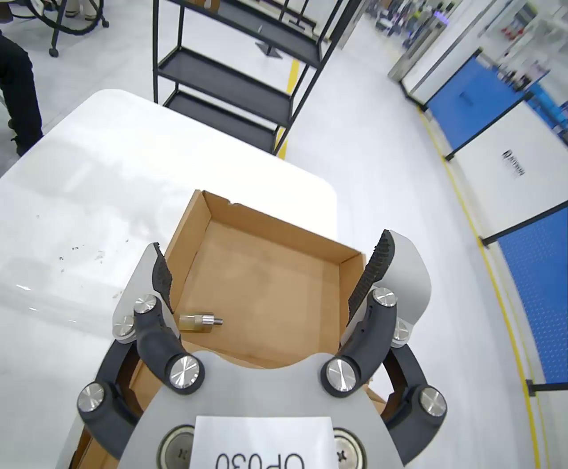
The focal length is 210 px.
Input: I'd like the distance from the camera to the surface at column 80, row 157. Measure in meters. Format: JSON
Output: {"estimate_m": 0.36}
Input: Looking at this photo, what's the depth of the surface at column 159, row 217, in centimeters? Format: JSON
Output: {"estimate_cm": 36}
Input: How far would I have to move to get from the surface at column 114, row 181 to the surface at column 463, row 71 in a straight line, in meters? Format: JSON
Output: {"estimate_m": 4.86}
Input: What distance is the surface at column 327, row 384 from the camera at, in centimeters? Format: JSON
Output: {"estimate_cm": 6}
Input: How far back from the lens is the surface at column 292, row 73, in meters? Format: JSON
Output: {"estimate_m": 2.29}
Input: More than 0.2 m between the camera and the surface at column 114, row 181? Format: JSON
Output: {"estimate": true}
